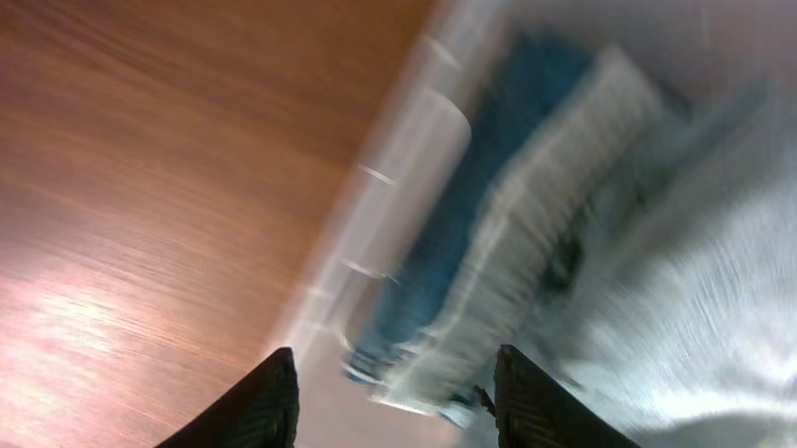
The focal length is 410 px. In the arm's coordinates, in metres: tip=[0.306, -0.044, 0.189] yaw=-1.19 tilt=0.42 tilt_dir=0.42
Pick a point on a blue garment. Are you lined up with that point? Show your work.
Blue garment: at (546, 64)
Spot straight below the gripper: (404, 261)
Error right in the image ≈ 0.095 m
Error up in the image ≈ 0.138 m
Image right, in the arm's axes = (cos(yaw), sin(yaw)) = (cos(-1.19), sin(-1.19)) = (0.372, -0.928)
Image up, in the arm's axes = (-sin(yaw), cos(yaw)) = (0.928, 0.372)
Move = error right * image right + error up * image up = 0.095 * (0.372, -0.928) + 0.138 * (0.928, 0.372) = (0.163, -0.037) m
Target = tip + move = (0.306, -0.044) + (0.163, -0.037) = (0.469, -0.081) m
Length of the move = sqrt(0.163^2 + (-0.037)^2) = 0.167 m
Lined up (within 0.02 m)? 0.167 >= 0.02, so no
